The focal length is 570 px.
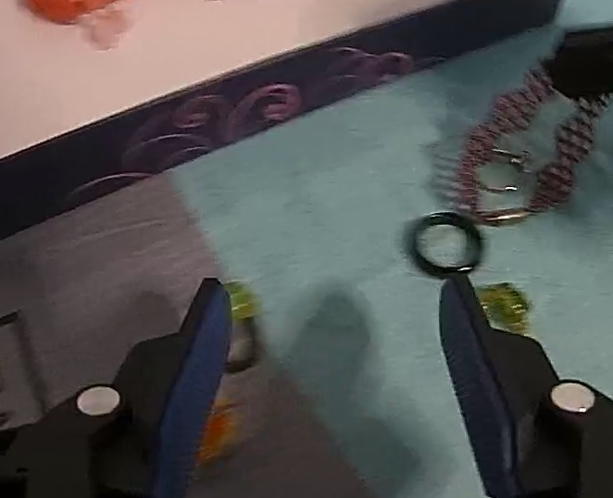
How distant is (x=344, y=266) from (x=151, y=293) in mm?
56

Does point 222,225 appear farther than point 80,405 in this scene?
Yes

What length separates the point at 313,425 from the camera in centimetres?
14.0

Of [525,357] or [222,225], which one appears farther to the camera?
[222,225]

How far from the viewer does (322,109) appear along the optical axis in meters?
0.201

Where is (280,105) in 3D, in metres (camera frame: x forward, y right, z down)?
(0.188, -0.009, -0.048)

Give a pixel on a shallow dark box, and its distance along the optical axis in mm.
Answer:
(234, 115), 179 mm

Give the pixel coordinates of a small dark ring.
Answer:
[446,244]

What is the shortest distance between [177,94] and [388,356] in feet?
0.313

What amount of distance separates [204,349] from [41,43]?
0.613 ft

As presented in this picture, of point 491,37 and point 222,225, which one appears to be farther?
point 491,37

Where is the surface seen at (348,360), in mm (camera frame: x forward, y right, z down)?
(150, 11, 30)

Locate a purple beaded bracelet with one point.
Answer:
[503, 155]

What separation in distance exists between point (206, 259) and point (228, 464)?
0.061 m

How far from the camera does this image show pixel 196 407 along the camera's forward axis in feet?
0.308

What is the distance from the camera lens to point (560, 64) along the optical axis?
0.518 ft

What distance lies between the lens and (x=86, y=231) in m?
0.171

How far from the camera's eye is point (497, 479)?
74 millimetres

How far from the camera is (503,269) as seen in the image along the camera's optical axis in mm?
164

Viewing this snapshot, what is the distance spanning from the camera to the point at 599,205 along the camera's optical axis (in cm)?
17.6
